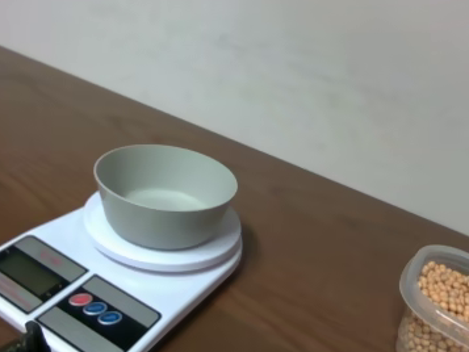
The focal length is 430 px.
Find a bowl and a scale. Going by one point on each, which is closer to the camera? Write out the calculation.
Bowl: at (166, 188), depth: about 41.5 cm
Scale: at (108, 290), depth: about 32.1 cm
Comparison: 32.1 < 41.5
Closer to the camera: scale
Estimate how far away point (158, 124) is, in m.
0.69
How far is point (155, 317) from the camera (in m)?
0.31
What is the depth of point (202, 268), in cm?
36.0
